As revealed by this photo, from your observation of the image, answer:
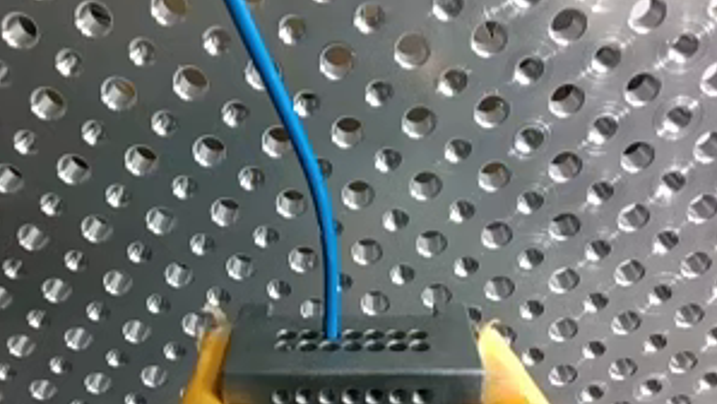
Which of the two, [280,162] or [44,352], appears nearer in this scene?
[280,162]

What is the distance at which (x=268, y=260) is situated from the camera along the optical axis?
226 mm

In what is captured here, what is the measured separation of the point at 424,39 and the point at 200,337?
0.122 m

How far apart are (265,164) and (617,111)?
10.0cm

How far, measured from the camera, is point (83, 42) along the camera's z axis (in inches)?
7.59

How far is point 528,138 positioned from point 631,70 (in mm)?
32

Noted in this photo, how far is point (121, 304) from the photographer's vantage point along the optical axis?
233 mm

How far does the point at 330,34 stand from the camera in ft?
0.634

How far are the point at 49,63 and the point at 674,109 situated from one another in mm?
172

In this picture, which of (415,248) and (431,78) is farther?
(415,248)

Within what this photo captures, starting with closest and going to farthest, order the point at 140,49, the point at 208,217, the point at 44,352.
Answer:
the point at 140,49 → the point at 208,217 → the point at 44,352

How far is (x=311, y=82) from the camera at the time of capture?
0.199m

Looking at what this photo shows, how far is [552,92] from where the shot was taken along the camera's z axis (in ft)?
0.664

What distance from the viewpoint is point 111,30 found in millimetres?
191

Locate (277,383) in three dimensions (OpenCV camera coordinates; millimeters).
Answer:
(-13, 28, 111)

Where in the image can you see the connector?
(352, 364)

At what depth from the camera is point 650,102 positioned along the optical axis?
0.204 m

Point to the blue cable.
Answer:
[311, 162]

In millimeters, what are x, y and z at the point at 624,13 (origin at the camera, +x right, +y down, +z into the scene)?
(68, -48, 193)
